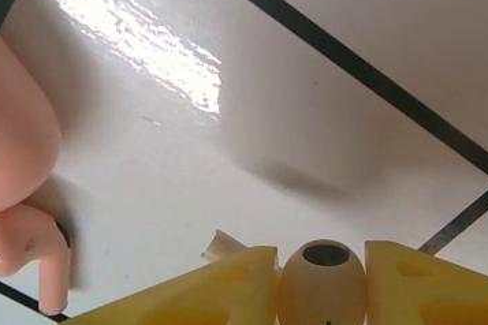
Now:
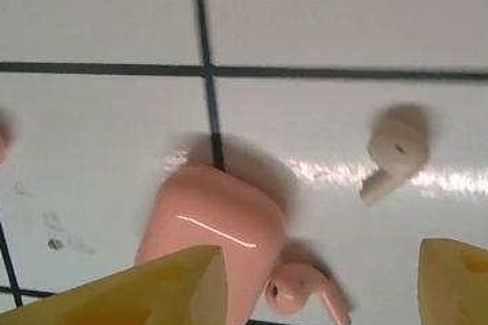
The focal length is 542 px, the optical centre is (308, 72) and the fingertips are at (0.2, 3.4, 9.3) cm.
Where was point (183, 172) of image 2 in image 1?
out of view
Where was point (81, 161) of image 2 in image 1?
out of view
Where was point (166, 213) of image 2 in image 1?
out of view
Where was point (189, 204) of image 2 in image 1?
out of view
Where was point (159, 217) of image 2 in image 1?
out of view
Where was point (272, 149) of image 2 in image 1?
[99, 39]
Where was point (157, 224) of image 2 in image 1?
out of view
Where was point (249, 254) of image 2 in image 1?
out of view
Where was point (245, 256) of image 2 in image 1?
out of view
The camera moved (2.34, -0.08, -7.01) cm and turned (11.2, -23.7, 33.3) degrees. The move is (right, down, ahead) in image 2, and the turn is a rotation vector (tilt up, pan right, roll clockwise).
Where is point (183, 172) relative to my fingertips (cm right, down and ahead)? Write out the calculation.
Same point in image 1: out of view, so can't triangulate
Depth ≈ 17.5 cm
Right of the camera = (x - centre x) · depth / focal length = (183 - 308) · 17.5 / 542 = -4.0 cm
Down from the camera = (y - centre y) · depth / focal length = (172 - 72) · 17.5 / 542 = 3.2 cm
From the fingertips = (right, down, depth) - fingertips = (-4.0, 3.2, 17.5) - (0.2, 3.4, 9.3) = (-4.2, -0.2, 8.2) cm
Would closing now pinch that exact spot? no
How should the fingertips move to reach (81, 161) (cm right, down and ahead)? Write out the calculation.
Same point in image 1: out of view, so can't triangulate
Depth ≈ 19.7 cm
Right of the camera = (x - centre x) · depth / focal length = (81 - 308) · 19.7 / 542 = -8.3 cm
Down from the camera = (y - centre y) · depth / focal length = (161 - 72) · 19.7 / 542 = 3.2 cm
From the fingertips = (right, down, depth) - fingertips = (-8.3, 3.2, 19.7) - (0.2, 3.4, 9.3) = (-8.5, -0.2, 10.4) cm
Would closing now pinch that exact spot? no
